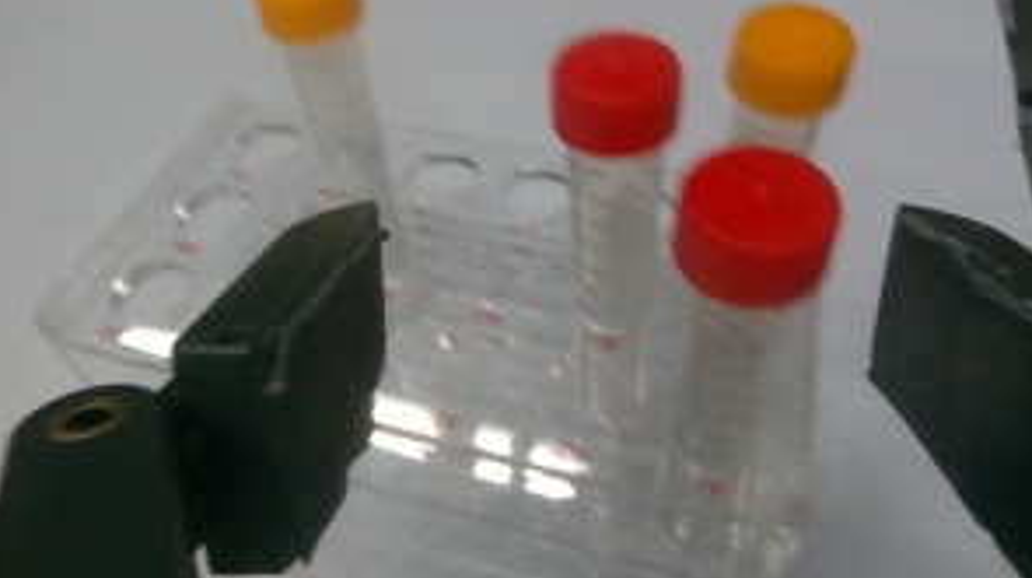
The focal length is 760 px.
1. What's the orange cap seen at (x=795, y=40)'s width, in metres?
0.018m.
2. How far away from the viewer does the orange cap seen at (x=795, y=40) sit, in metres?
0.127m.
